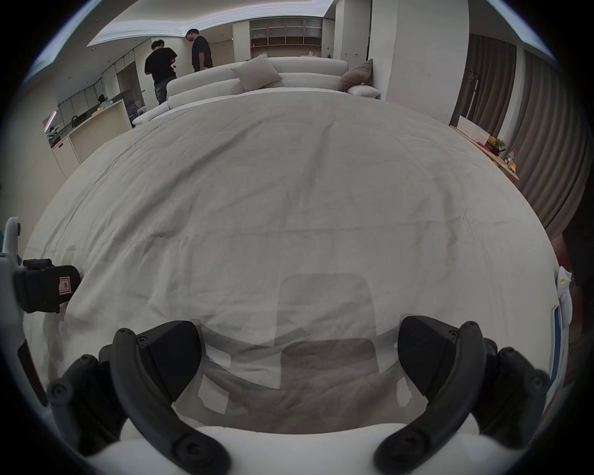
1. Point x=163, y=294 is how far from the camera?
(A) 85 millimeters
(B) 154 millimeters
(A) 85 millimeters
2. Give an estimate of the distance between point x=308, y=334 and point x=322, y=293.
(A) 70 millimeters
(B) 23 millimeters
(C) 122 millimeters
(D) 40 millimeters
(B) 23 millimeters
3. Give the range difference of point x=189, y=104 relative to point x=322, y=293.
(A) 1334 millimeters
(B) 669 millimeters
(A) 1334 millimeters
